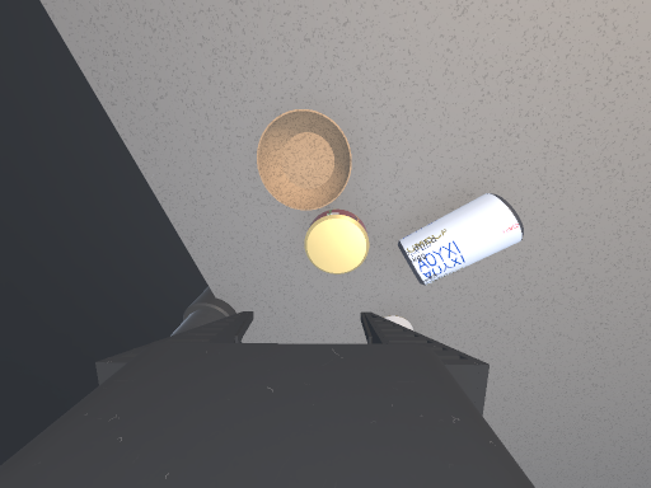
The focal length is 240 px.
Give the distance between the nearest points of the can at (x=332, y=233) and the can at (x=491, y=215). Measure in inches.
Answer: 1.4
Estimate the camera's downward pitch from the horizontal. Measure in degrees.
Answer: 67
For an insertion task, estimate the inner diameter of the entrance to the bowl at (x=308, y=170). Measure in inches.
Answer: 4.2
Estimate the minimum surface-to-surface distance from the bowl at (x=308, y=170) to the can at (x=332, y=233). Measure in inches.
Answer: 0.5
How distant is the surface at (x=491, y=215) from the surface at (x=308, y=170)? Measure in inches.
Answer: 8.5
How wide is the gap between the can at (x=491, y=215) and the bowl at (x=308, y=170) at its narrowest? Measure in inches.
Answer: 3.8
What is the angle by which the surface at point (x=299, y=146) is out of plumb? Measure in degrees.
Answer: 90
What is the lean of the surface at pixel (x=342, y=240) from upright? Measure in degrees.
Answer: 90
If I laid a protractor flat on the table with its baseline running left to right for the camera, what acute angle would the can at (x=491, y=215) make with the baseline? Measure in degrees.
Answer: 34
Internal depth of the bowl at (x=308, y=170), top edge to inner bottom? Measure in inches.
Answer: 1.2
